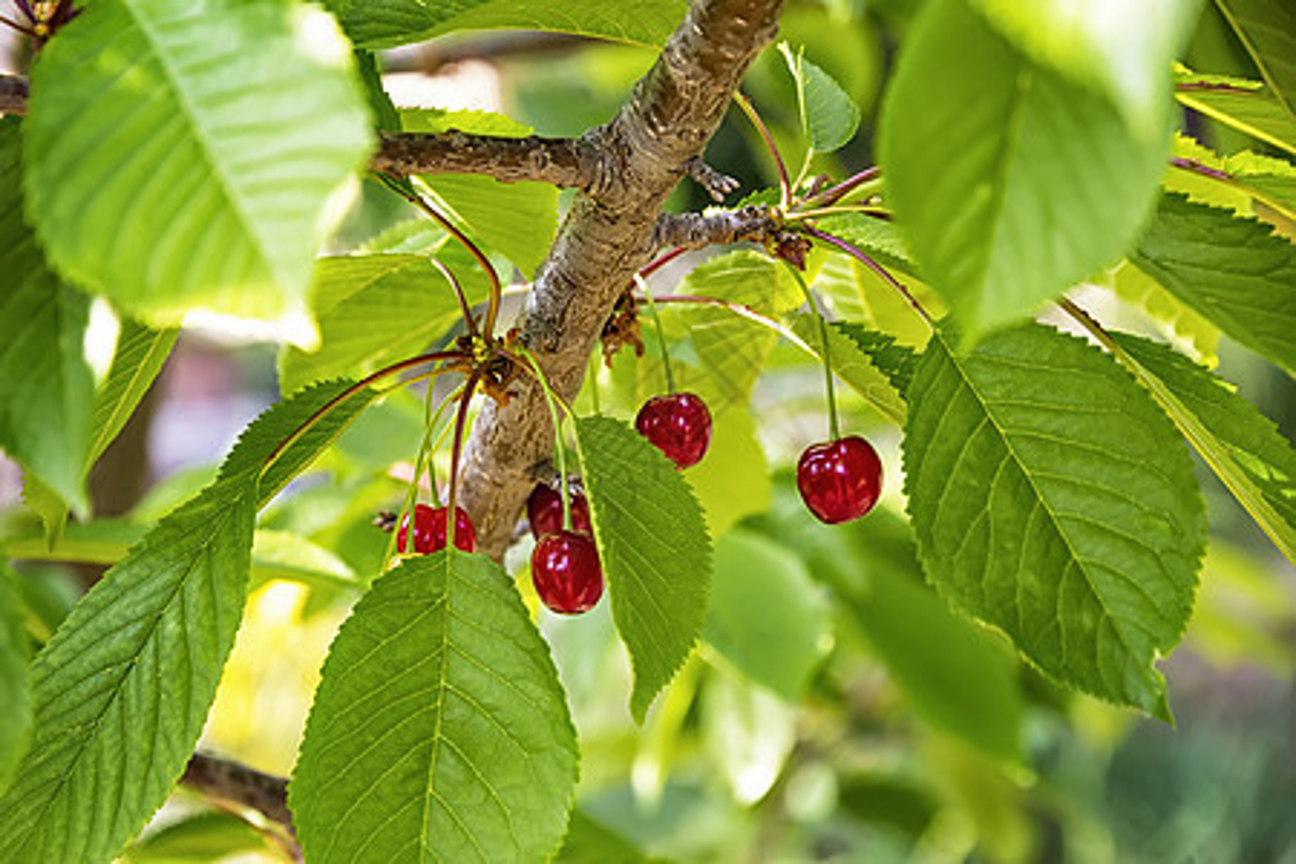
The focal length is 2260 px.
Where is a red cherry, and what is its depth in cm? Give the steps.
Location: (839, 479)
Endpoints: (813, 511), (868, 444)
Size in the image = √((868 - 813)² + (511 - 444)²) = 87 px
Real size ≈ 2.2 cm
Depth = focal length × real size / size in the image = 2260 × 2.2 / 87 = 57.1 cm
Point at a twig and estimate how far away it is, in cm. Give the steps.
Location: (712, 228)
Endpoints: (655, 231), (773, 223)
Size in the image = √((773 - 655)² + (231 - 223)²) = 118 px
Real size ≈ 2.7 cm
Depth = focal length × real size / size in the image = 2260 × 2.7 / 118 = 51.7 cm
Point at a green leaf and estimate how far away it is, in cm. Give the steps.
Location: (1055, 508)
Endpoints: (943, 332), (1167, 718)
Size in the image = √((1167 - 943)² + (718 - 332)²) = 446 px
Real size ≈ 9.3 cm
Depth = focal length × real size / size in the image = 2260 × 9.3 / 446 = 47.1 cm
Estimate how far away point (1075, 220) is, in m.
0.353
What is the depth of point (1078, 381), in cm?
47.3
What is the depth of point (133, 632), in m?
0.478
